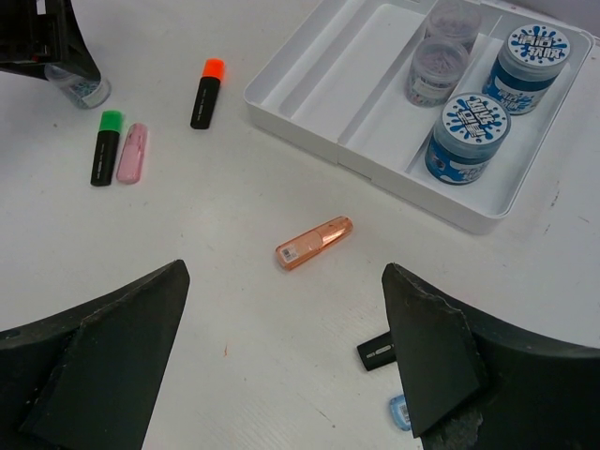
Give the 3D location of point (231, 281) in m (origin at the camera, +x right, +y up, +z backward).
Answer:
(-0.072, -0.053, -0.383)

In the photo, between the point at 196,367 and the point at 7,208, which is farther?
the point at 7,208

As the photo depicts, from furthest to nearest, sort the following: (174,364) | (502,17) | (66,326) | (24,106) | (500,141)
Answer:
(24,106) → (502,17) → (174,364) → (500,141) → (66,326)

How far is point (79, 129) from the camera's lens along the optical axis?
489 millimetres

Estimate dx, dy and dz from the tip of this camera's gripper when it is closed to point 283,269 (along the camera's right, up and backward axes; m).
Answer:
(-0.011, -0.024, -0.233)

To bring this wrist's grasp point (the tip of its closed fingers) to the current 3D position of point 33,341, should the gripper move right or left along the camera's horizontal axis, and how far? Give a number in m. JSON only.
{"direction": "left", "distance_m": 0.045}

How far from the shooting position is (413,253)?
0.37 meters

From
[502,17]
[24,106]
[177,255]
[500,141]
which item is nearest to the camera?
[500,141]

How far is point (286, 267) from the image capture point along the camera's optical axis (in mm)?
374

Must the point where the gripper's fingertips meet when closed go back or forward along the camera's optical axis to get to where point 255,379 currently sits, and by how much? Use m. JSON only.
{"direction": "forward", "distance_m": 0.194}

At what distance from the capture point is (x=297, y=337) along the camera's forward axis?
35.4 cm

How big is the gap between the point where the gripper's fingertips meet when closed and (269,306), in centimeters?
22.8

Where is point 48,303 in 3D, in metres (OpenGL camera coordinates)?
(-0.275, -0.079, -0.396)

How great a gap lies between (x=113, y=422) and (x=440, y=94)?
17.00 inches

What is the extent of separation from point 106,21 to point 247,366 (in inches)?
22.47

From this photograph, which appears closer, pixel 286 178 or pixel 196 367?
pixel 196 367

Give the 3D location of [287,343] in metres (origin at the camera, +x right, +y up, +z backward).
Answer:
(-0.012, -0.109, -0.353)

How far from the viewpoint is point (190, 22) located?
21.60 inches

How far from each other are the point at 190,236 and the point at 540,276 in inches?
14.19

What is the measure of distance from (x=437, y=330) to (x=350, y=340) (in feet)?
0.87

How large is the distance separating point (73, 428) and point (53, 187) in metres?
0.47

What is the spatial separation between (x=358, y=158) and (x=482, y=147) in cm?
11.8

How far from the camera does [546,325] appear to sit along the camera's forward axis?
0.33 m

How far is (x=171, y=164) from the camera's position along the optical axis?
450mm

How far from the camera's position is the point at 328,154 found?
1.356ft

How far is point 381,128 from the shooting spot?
1.413 feet

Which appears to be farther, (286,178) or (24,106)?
(24,106)
